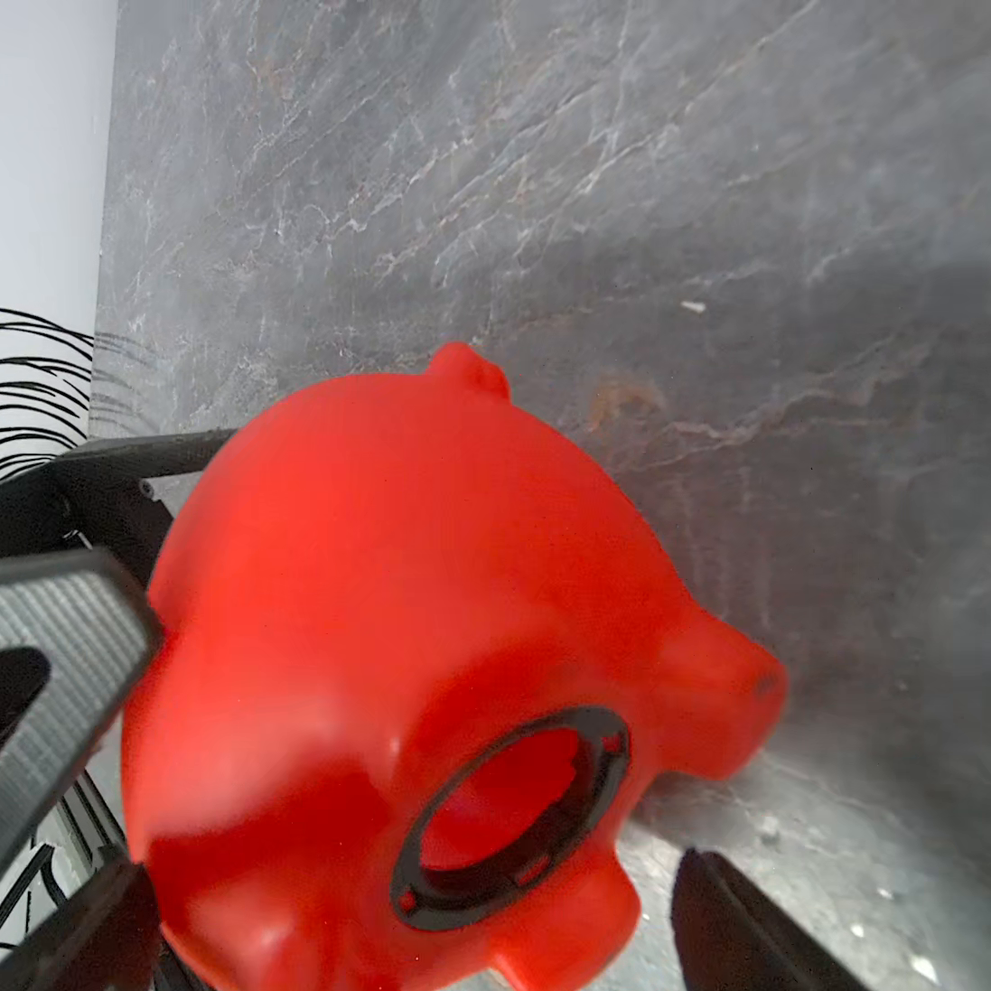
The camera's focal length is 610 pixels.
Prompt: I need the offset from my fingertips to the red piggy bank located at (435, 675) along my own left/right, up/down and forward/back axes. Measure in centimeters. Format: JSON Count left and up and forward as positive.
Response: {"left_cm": -0.2, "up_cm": 4.0, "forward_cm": -0.2}

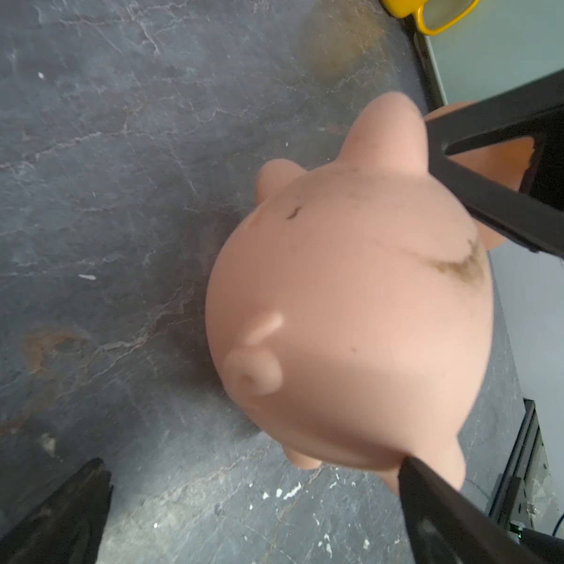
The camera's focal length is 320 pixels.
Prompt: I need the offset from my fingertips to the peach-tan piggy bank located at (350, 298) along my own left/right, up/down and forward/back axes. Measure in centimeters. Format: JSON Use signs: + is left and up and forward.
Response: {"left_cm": -2.5, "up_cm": 4.9, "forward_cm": 0.8}

